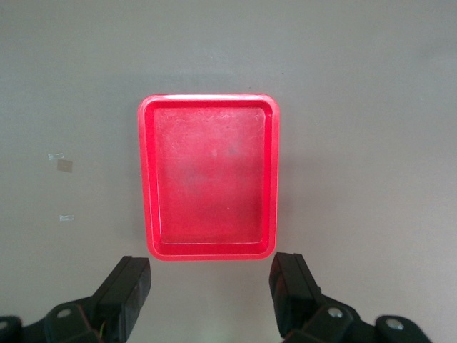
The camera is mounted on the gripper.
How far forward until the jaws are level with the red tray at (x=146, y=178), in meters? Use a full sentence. Ignoring sideways offset, the red tray at (x=146, y=178) is ahead of the fingertips along the approach axis by 0.382 meters.
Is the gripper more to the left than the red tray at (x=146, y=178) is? No
